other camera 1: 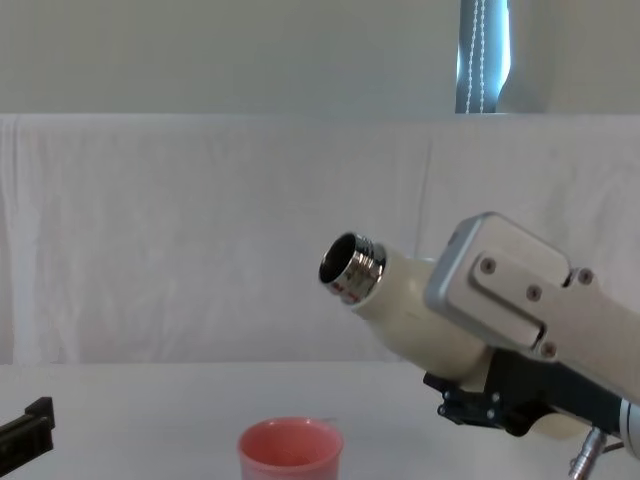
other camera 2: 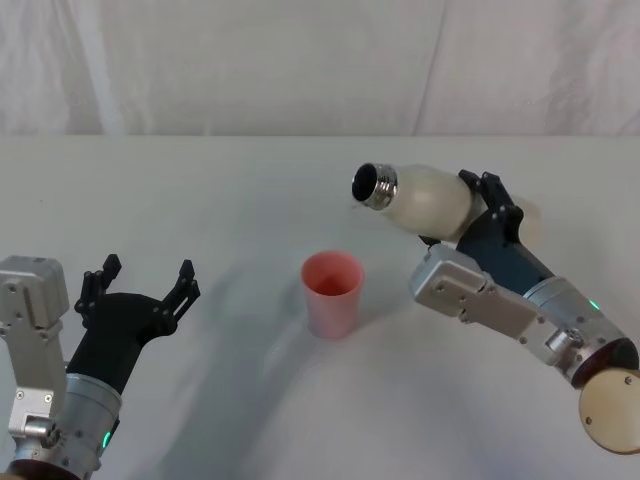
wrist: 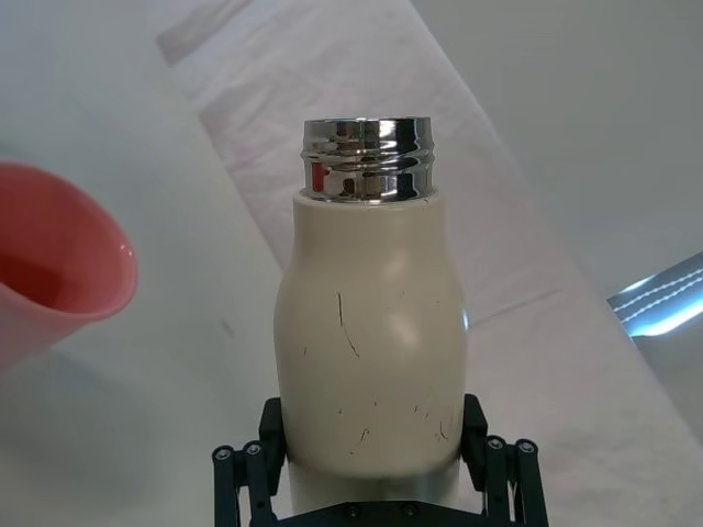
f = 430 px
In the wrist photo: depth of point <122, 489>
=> Maybe 216 mm.
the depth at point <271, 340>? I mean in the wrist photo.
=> 424 mm or so.
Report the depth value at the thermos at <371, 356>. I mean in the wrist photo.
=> Estimated at 130 mm.
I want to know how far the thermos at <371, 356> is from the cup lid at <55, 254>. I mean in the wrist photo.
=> Close to 151 mm.
